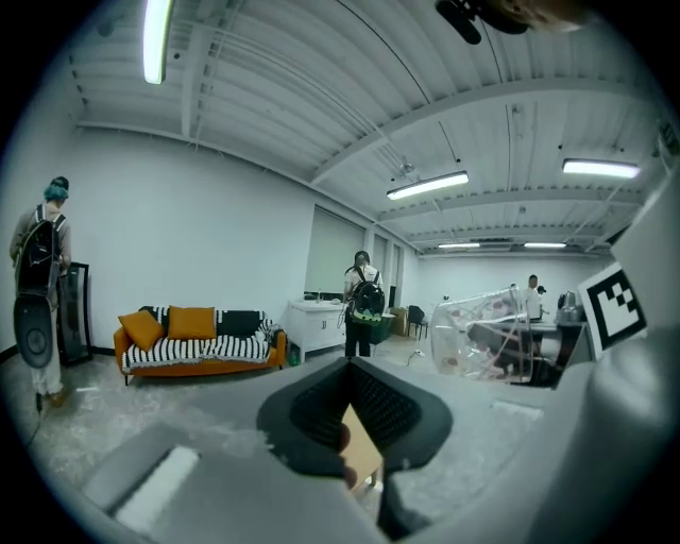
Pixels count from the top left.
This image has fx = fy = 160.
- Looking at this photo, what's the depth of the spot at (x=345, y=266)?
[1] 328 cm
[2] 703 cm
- 1
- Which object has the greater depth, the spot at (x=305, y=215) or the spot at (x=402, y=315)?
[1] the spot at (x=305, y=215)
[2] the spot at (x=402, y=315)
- 2
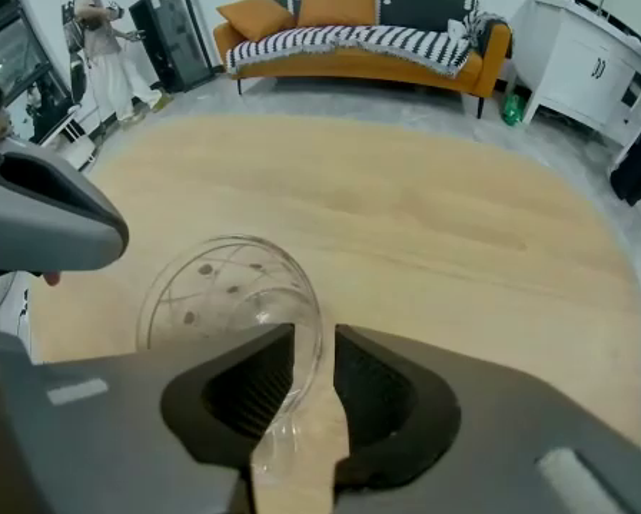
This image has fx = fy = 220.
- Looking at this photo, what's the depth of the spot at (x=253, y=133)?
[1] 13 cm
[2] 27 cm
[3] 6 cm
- 2
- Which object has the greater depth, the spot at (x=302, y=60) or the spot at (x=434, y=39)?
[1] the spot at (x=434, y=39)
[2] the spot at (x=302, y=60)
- 2
